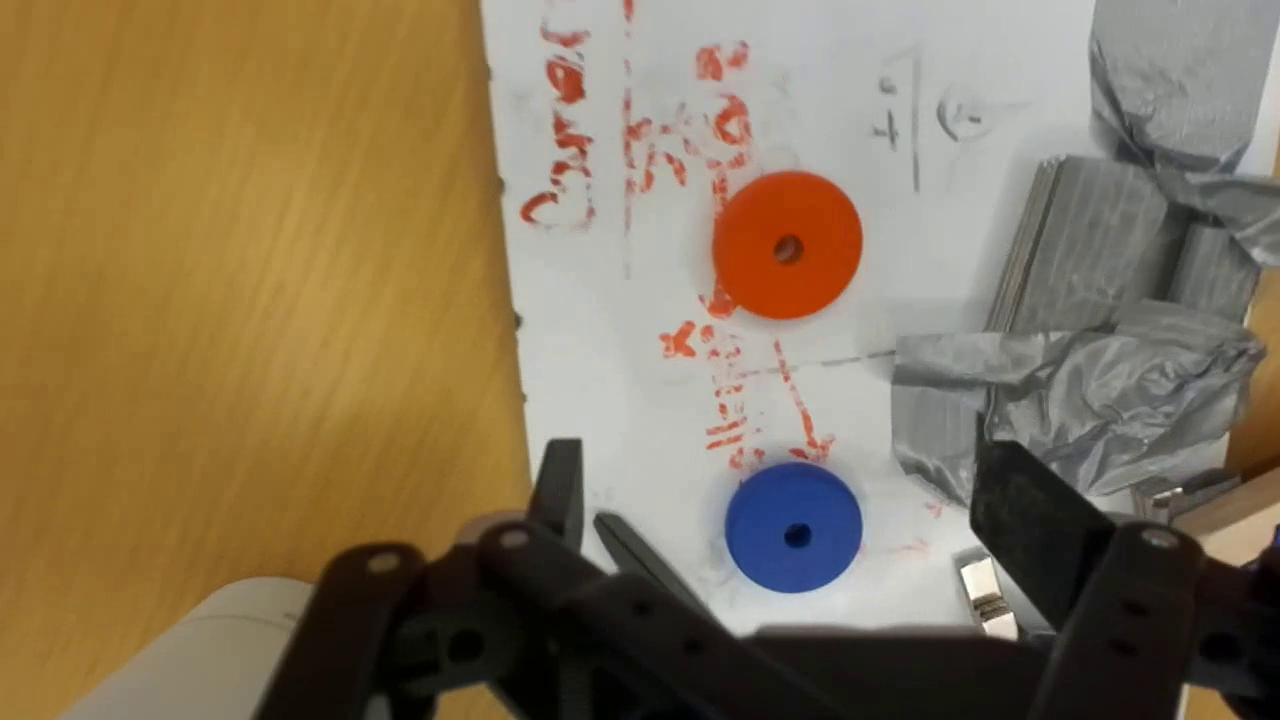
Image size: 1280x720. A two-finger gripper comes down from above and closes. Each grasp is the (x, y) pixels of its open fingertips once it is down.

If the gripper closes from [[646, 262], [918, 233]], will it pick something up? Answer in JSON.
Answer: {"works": true}

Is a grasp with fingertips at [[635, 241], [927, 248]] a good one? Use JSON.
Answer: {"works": true}

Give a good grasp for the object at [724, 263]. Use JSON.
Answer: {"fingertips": [[726, 342], [840, 138]]}

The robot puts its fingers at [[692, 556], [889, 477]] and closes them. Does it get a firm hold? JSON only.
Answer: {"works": true}

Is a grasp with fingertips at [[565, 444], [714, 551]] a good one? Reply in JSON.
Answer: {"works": false, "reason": "finger_hits_object"}

